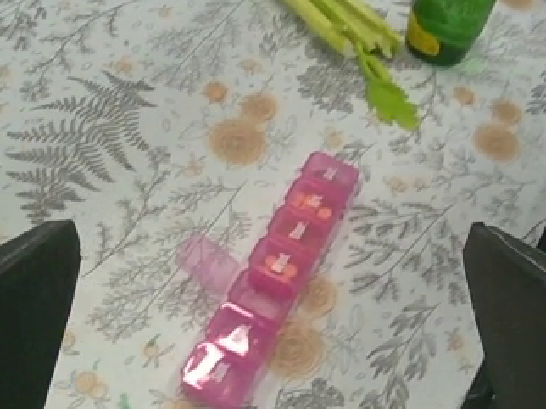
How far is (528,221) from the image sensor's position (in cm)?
51.4

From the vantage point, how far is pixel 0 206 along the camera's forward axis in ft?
1.52

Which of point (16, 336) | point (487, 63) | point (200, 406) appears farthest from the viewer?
point (487, 63)

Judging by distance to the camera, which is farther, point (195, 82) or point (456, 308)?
point (195, 82)

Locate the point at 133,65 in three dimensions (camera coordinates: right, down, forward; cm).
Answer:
(-11.8, -11.7, 55.5)

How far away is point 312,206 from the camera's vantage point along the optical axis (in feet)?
1.54

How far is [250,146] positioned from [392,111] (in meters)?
0.13

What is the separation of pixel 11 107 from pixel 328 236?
10.44 inches

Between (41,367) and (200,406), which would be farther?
(200,406)

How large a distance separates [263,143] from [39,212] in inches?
6.87

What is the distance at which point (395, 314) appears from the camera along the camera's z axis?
1.490 feet

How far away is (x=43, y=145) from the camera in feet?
1.63

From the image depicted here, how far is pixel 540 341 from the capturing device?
0.357 feet

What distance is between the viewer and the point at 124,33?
0.58 m

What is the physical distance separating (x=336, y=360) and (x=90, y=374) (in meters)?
0.15

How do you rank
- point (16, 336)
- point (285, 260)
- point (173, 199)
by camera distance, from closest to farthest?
point (16, 336) < point (285, 260) < point (173, 199)

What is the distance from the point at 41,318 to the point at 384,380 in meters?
0.33

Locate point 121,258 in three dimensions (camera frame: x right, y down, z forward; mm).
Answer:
(-102, 36, 452)

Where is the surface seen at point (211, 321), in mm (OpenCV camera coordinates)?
(-38, 71, 412)

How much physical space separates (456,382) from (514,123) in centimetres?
25.1

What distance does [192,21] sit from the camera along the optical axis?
0.60m

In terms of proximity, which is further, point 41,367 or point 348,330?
point 348,330

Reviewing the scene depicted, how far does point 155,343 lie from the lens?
1.384 feet
